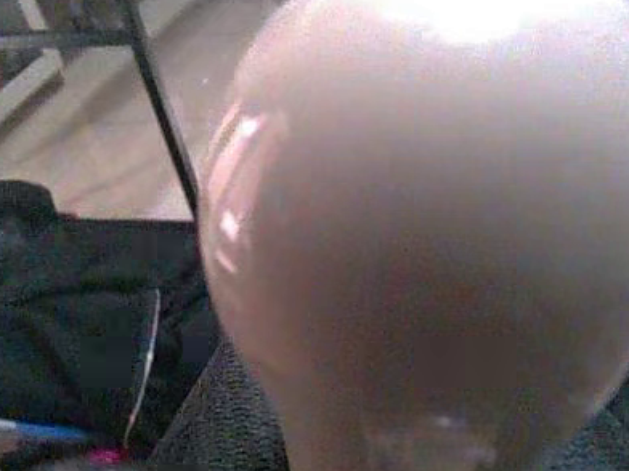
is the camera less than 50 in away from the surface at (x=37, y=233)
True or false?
true
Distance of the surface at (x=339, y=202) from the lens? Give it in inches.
Estimated at 2.1 in.
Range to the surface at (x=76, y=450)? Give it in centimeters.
It's 62.7 cm away.
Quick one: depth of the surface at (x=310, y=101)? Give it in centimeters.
It's about 5.4 cm away.
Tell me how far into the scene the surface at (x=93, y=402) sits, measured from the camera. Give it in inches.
24.2 in from the camera.
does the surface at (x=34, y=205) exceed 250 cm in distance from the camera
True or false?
false
